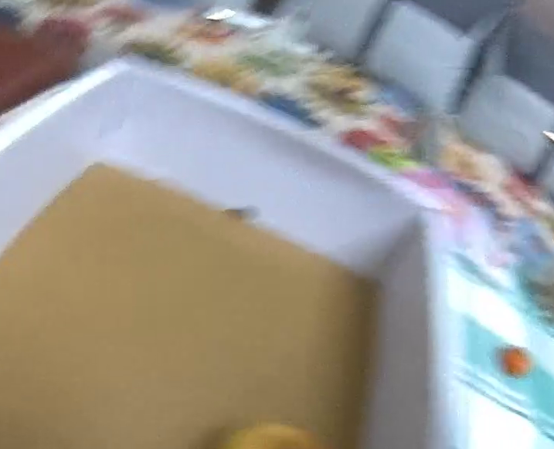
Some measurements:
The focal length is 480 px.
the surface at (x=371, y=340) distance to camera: 15 inches.
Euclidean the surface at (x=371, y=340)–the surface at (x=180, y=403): 7 inches.
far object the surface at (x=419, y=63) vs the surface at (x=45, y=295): The surface at (x=419, y=63).
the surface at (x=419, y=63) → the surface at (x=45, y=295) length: 48 inches.
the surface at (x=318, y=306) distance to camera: 15 inches.
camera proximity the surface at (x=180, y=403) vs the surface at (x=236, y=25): The surface at (x=180, y=403).
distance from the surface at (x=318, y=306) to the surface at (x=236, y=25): 40 inches.
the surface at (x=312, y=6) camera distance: 49 inches.
